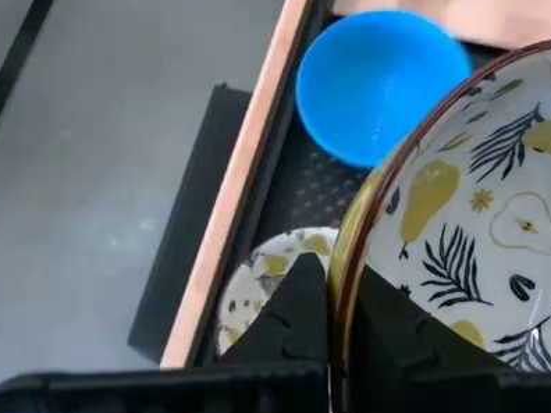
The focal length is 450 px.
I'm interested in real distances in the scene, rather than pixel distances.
The straight-line distance between pixel column 525, row 182 and pixel column 146, row 99 is one hundred thirty-five centimetres.
For pixel column 16, row 78 versus pixel column 532, row 57, closer to the camera is pixel column 532, row 57.
In camera coordinates, pixel column 525, row 182 has a depth of fourteen centimetres.
Between pixel column 532, row 57 and pixel column 352, row 264, the distance is seven centimetres.
Judging by eye, pixel column 352, row 264 is eight centimetres from the camera.
The distance from the camera to pixel column 547, row 245 is fourteen centimetres.
